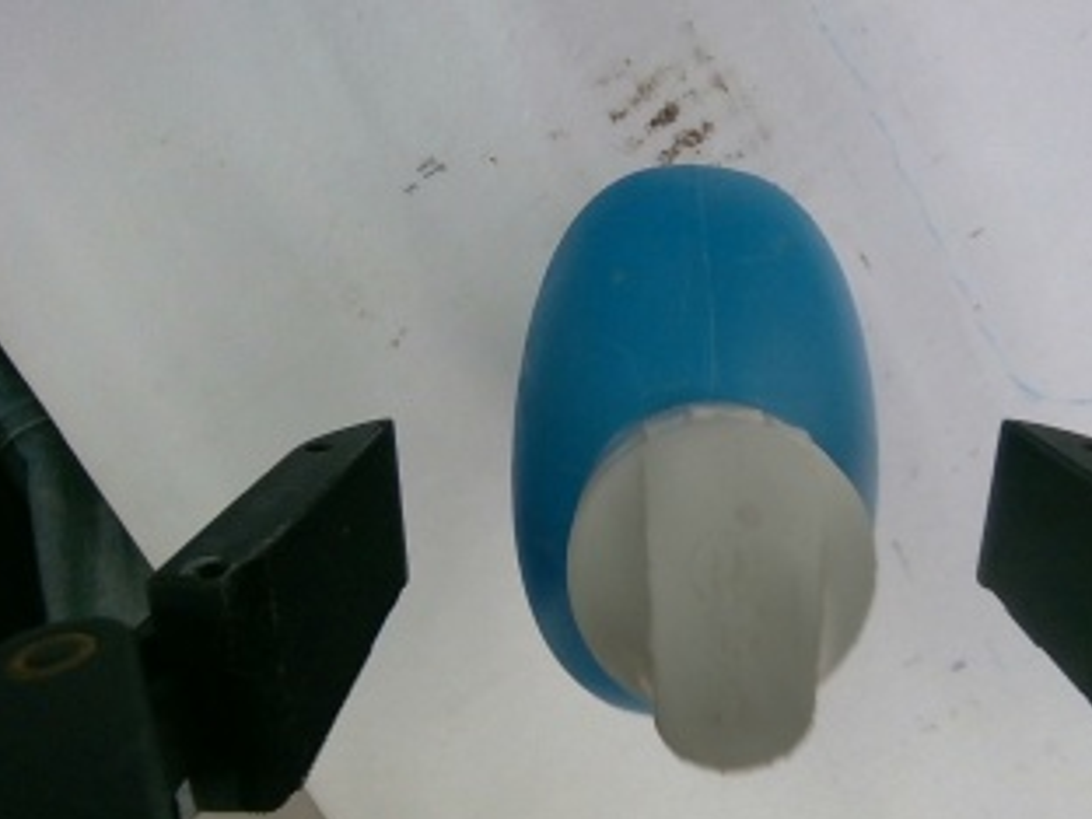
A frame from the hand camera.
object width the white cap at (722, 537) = 0.031 m
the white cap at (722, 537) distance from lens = 0.072 m
